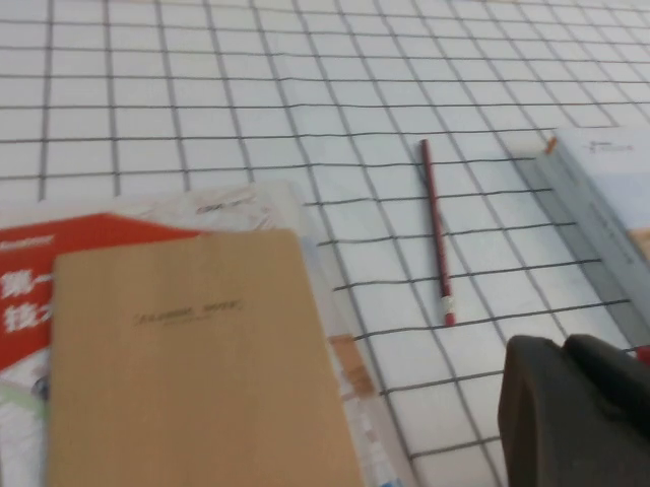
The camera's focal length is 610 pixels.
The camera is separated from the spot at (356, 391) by 357 mm.
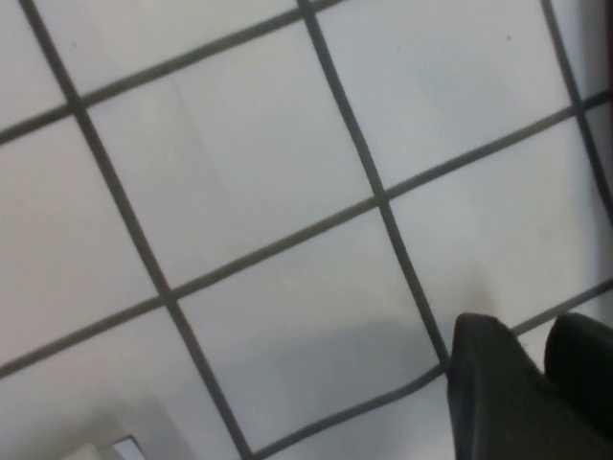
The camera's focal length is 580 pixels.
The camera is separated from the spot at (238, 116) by 116 mm.
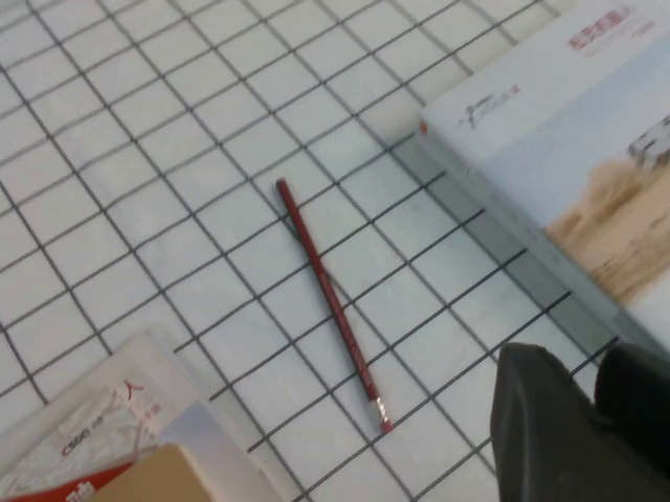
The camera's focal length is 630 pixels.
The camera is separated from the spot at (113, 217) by 440 mm.
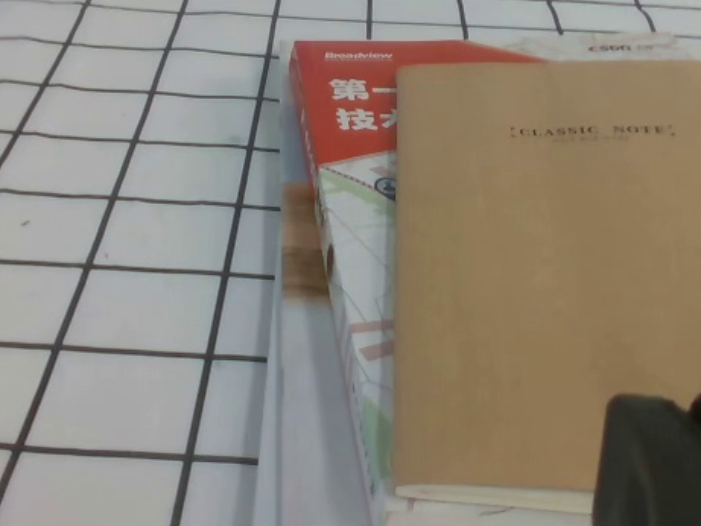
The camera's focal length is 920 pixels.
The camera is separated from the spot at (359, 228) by 306 mm.
